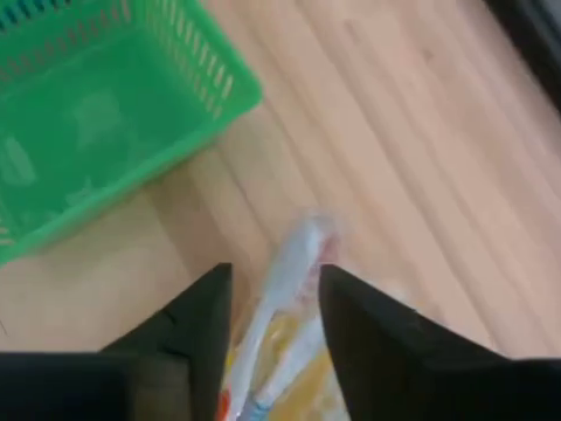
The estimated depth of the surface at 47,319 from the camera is 18.8 centimetres.
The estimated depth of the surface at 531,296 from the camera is 25.2 centimetres.
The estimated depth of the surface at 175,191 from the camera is 21.5 centimetres.
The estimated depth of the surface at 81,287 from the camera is 19.5 centimetres.
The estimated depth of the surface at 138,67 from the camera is 22.1 centimetres.
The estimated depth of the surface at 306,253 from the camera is 21.8 centimetres.
